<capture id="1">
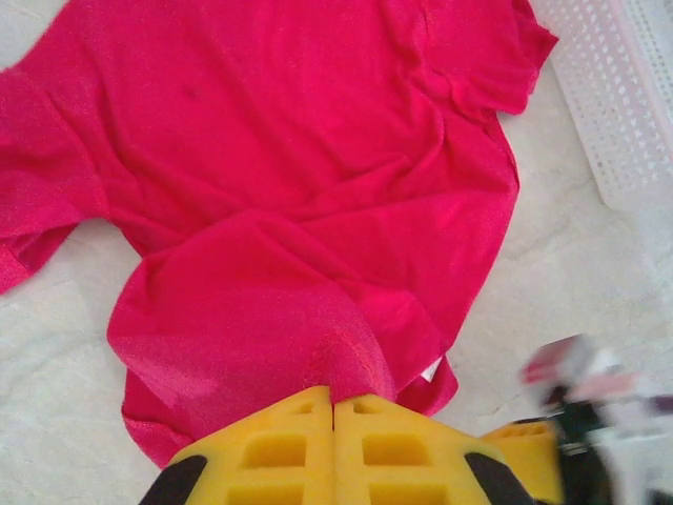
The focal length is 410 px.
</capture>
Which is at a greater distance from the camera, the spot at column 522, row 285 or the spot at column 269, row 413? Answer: The spot at column 522, row 285.
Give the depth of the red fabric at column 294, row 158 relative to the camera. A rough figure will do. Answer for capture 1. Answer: Approximately 13 inches.
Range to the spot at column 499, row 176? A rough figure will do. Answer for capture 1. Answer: Approximately 15 inches.
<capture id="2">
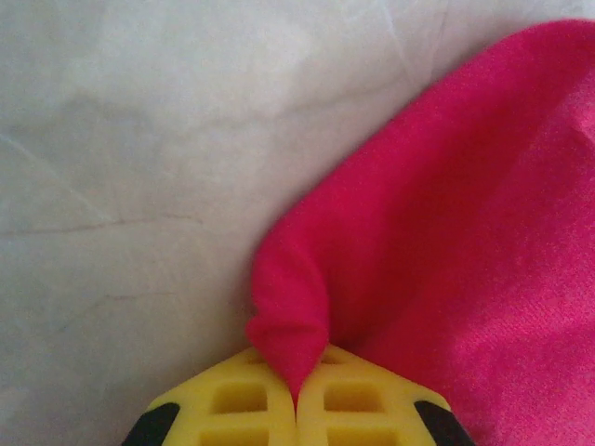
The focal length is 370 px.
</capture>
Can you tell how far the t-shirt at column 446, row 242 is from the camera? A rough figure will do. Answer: Approximately 4 inches.
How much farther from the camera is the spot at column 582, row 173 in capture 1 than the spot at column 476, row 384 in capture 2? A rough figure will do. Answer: 13 inches.
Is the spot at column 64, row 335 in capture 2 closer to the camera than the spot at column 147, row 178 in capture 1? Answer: Yes.
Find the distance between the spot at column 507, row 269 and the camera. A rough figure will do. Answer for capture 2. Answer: Approximately 4 inches.
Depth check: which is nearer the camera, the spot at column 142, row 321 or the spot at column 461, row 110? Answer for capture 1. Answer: The spot at column 142, row 321.
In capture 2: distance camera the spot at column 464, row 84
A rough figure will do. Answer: Approximately 4 inches.
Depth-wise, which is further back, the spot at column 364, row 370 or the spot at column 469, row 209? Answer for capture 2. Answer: The spot at column 469, row 209.
